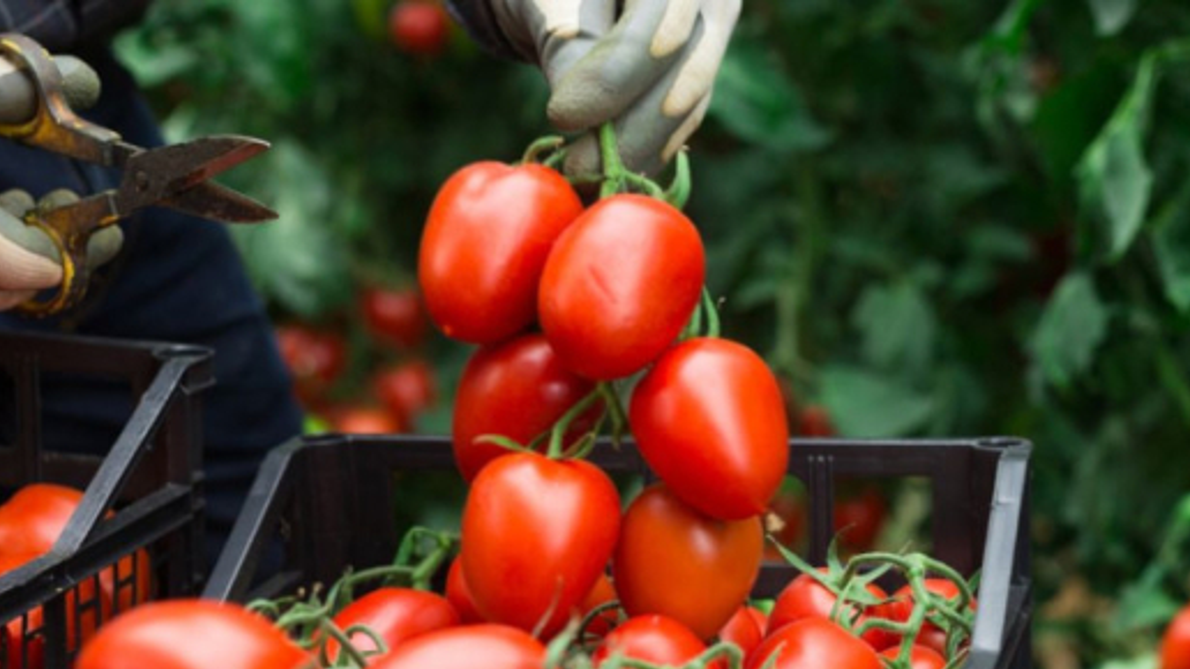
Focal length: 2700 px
depth of the pruning shears: 3.8 ft.
